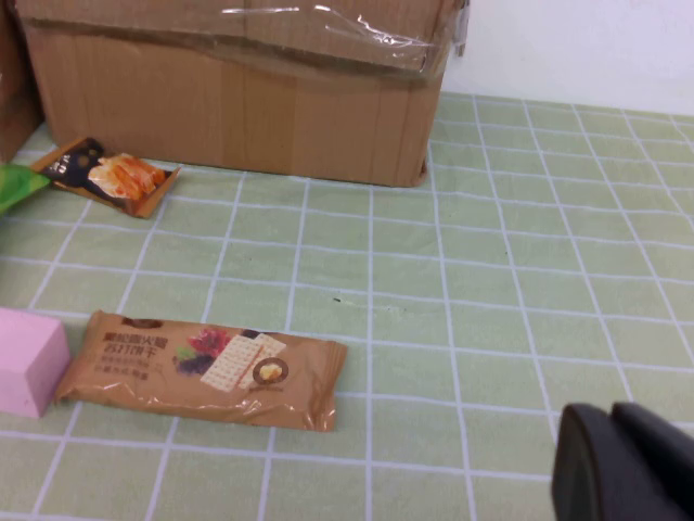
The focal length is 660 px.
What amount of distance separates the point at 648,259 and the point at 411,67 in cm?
21.2

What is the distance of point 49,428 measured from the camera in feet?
1.037

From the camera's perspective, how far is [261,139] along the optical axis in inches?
18.67

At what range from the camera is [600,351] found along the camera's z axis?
39.0cm

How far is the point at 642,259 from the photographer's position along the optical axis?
46.1cm

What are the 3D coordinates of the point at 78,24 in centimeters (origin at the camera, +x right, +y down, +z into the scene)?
(-16.9, -16.0, 42.2)

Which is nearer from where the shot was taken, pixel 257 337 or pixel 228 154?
pixel 257 337

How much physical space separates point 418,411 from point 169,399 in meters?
0.125

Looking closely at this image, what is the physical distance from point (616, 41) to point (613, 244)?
23.5 centimetres

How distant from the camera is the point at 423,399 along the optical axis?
1.146 ft

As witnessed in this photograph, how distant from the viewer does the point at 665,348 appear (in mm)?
396

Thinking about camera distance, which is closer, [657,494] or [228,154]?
[657,494]

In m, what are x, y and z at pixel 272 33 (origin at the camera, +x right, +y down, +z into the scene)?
(-0.045, -0.151, 0.411)

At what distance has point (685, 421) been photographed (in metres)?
0.356

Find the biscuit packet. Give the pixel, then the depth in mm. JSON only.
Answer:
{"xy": [205, 368], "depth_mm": 331}

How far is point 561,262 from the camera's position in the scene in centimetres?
45.0

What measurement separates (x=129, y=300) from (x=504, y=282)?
234 mm

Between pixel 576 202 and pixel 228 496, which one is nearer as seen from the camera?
pixel 228 496
